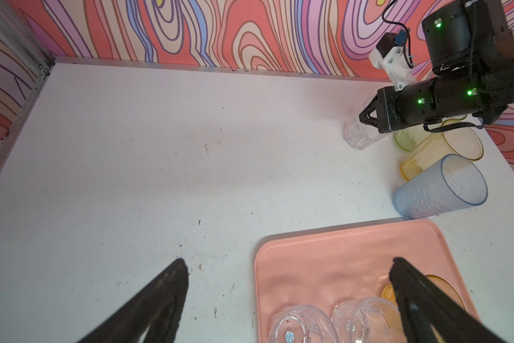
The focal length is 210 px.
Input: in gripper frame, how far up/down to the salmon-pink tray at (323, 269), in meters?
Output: down by 0.239 m
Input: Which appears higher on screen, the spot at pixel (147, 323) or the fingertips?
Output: the fingertips
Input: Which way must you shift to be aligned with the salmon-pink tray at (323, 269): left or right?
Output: right
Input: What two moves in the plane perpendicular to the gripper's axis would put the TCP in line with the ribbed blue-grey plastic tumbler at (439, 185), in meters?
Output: right by 0.241 m; down by 0.106 m
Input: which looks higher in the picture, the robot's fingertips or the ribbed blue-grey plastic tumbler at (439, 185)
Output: the ribbed blue-grey plastic tumbler at (439, 185)
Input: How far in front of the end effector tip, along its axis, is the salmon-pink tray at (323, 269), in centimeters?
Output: 17.1 cm
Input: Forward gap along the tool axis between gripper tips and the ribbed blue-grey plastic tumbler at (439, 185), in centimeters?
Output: 21.3 cm
